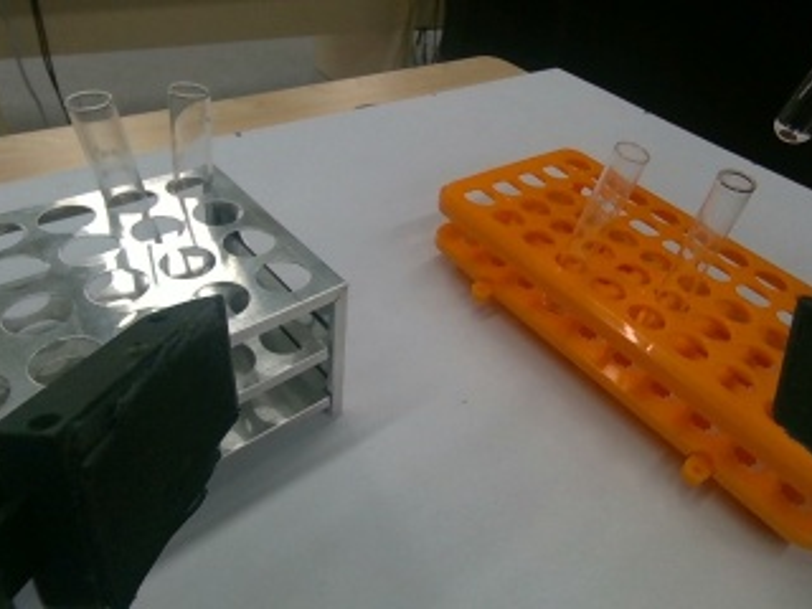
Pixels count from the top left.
What is the distance between the camera and the orange rack located at 683,364? In m, please.
approximately 0.230 m
What width must the gripper clear to close on the test tube located at 90,105? In m, please.
approximately 0.015 m
Guess how far the test tube located at 90,105 is from the lens. In m, please.
approximately 0.190 m
